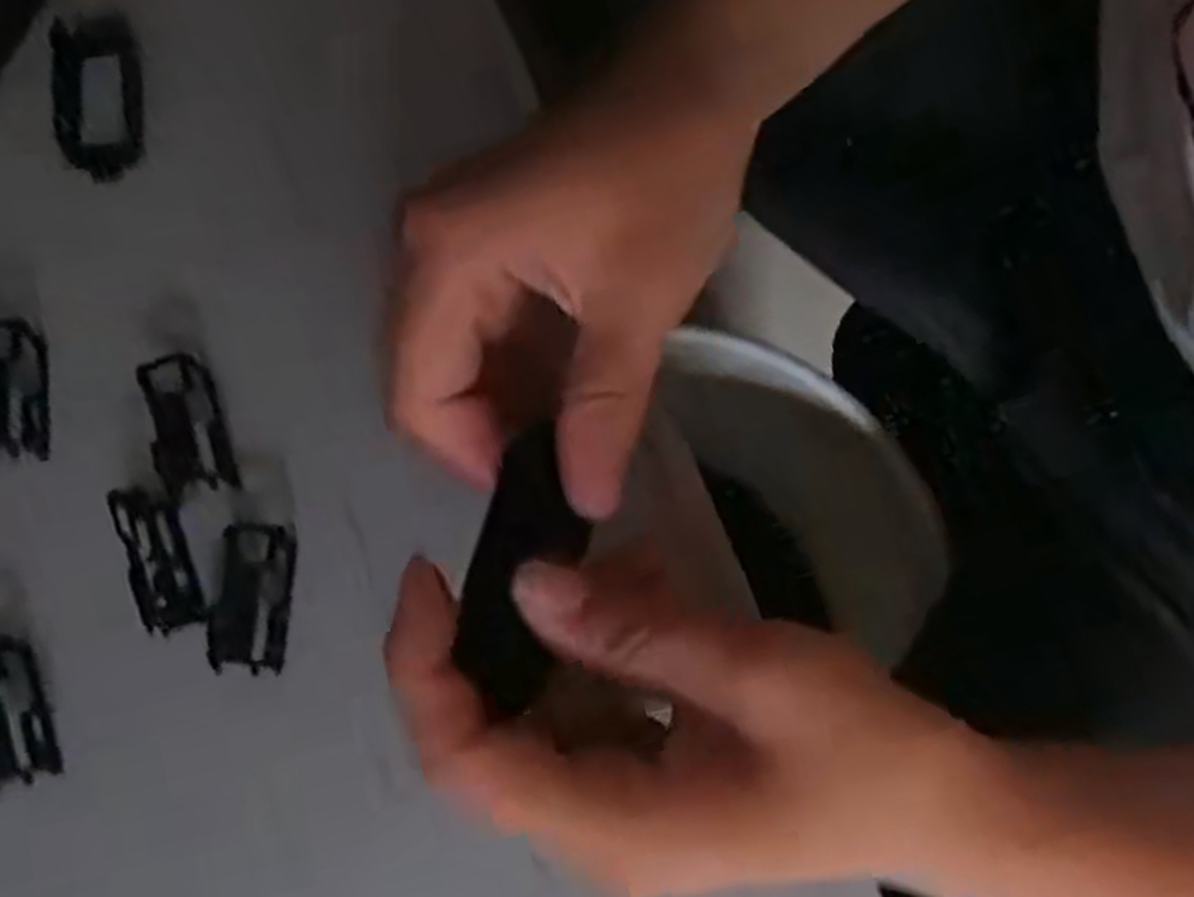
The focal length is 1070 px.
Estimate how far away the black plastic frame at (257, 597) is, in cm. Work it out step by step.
Edge pixels: (267, 523), (251, 672)
Real size ≈ 4.1 cm
Size in the image = √((267 − 251)² + (672 − 523)²) = 150 px
Distance from the camera = focal length × real size / size in the image = 1070 × 4.1 / 150 = 29.2 cm
